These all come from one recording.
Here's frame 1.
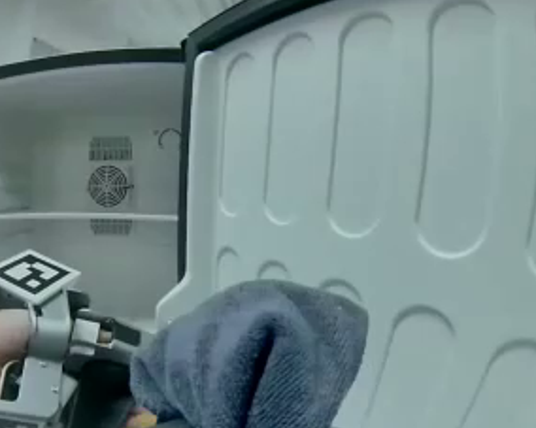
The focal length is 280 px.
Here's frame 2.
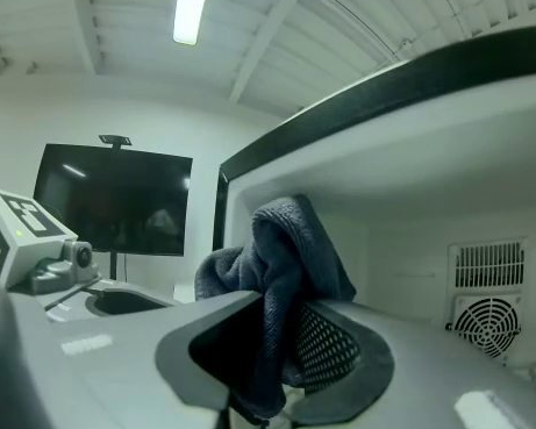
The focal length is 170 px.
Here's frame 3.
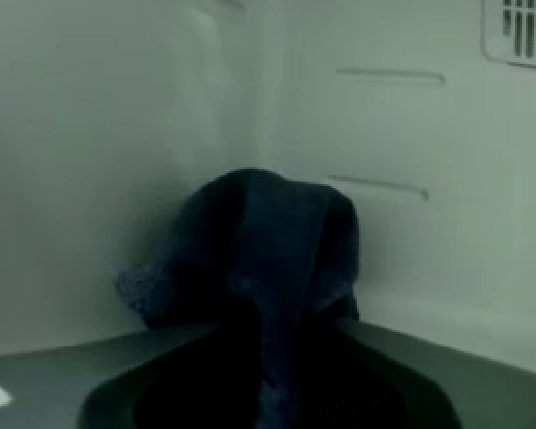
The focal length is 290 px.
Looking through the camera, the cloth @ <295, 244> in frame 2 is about 3.5 in away.
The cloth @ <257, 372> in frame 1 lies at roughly 3.0 in from the camera.
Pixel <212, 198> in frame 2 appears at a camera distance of 64.6 in.
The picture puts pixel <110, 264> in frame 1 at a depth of 21.5 in.
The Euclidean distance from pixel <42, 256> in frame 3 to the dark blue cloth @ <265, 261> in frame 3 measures 2.9 in.
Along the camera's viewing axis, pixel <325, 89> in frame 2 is 72.0 in out.
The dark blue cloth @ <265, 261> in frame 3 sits 4.0 in from the camera.
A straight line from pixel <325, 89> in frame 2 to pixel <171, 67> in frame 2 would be 72.4 in long.
